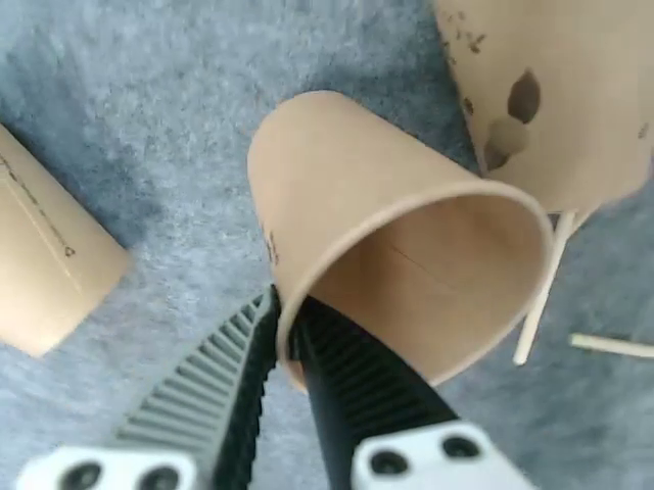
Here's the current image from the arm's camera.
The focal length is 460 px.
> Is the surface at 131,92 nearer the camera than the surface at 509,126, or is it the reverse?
The surface at 509,126
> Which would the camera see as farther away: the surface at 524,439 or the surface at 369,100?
The surface at 524,439
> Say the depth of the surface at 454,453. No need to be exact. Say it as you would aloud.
Eight centimetres
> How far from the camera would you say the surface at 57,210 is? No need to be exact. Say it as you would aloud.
Sixteen centimetres
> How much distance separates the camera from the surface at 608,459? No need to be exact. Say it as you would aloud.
Twenty-five centimetres
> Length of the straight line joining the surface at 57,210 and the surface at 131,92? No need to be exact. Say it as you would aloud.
Five centimetres
